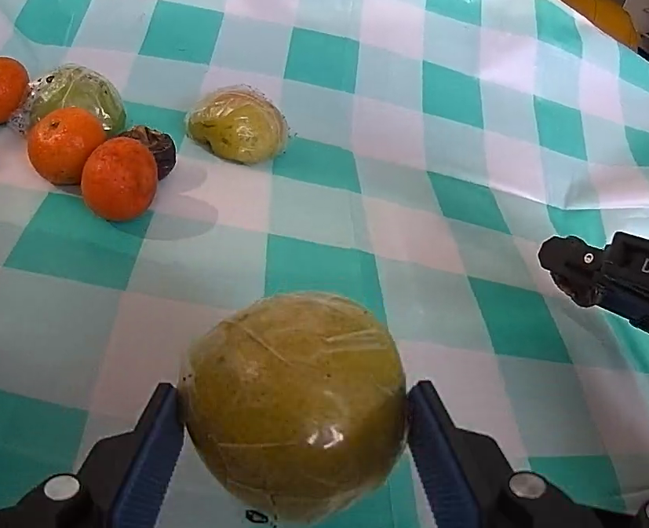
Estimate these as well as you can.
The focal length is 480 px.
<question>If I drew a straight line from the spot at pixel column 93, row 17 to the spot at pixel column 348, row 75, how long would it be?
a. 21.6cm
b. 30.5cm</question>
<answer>a</answer>
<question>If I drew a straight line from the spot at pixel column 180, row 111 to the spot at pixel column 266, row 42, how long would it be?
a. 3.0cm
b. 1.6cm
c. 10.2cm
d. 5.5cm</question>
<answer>c</answer>
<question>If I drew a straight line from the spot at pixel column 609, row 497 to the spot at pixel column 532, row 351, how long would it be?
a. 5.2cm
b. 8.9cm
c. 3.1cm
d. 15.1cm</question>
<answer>b</answer>
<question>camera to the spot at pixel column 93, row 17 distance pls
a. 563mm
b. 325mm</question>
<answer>b</answer>
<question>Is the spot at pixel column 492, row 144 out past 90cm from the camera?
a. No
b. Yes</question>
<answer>a</answer>
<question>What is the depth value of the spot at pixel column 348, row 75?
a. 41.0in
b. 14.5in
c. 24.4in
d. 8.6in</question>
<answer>b</answer>
